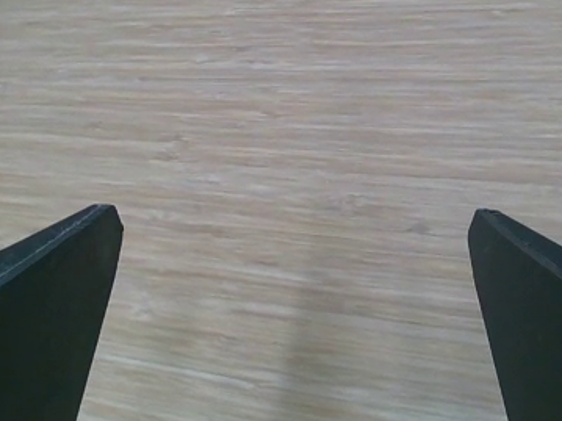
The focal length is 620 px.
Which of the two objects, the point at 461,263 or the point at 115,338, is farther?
the point at 115,338

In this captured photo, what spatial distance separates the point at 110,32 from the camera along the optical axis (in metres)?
0.391

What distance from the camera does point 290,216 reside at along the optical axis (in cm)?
29.7

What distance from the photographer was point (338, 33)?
0.335 meters

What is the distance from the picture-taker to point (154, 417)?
27.8cm

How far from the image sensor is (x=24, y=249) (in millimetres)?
116

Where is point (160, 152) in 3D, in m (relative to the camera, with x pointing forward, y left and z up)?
(0.338, 0.066, 0.032)

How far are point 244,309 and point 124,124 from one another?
138mm

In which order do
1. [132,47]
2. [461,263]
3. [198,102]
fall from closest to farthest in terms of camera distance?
[461,263], [198,102], [132,47]

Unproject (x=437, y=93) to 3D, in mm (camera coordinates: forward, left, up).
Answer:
(300, -78, 59)

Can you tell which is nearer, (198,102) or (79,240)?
(79,240)

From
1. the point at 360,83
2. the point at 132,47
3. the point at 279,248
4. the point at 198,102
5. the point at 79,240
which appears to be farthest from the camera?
the point at 132,47

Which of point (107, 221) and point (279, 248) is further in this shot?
point (279, 248)

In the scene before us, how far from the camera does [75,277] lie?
0.419 ft

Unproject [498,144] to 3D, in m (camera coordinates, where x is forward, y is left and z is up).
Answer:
(0.280, -0.101, 0.030)

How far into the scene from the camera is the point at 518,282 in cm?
11.9

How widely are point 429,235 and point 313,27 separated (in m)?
0.143

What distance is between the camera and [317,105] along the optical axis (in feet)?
1.046

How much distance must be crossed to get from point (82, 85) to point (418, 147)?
0.702ft

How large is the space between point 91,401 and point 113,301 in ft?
0.151

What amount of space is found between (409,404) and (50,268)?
175 millimetres

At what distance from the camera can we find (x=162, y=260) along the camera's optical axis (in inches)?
12.16

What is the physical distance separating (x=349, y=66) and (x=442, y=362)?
15.9cm
